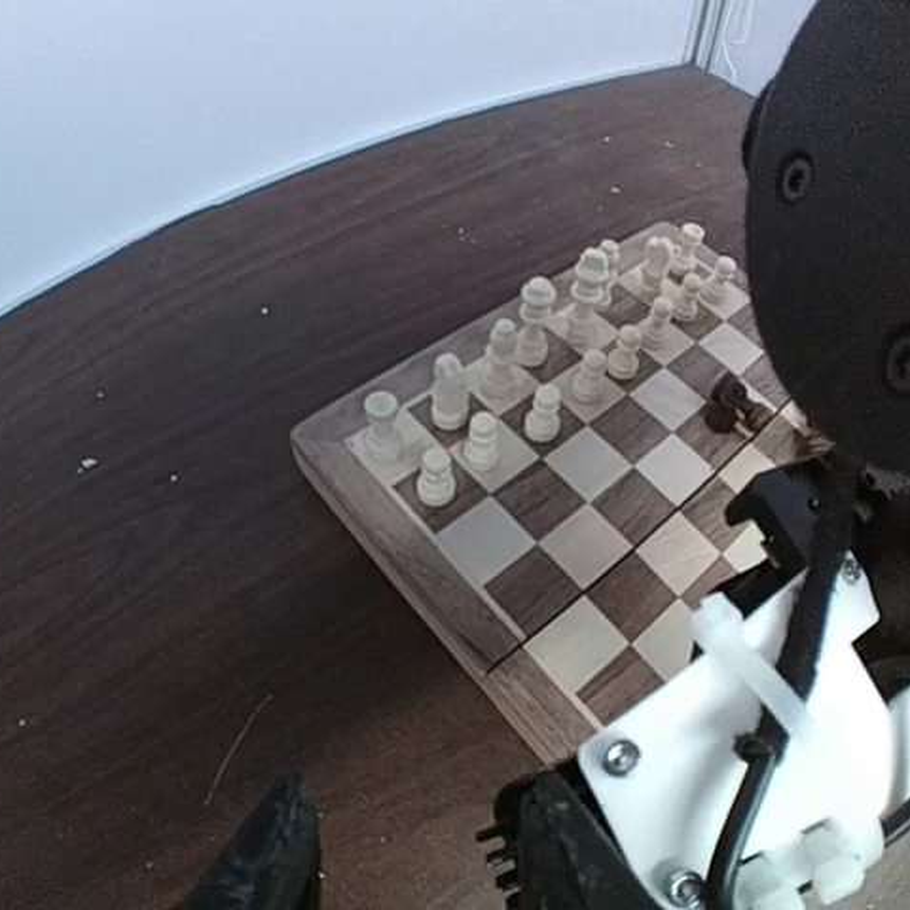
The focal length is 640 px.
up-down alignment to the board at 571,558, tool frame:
5 cm down
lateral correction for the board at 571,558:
right
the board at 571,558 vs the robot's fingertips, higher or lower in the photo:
higher
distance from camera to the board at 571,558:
26 cm
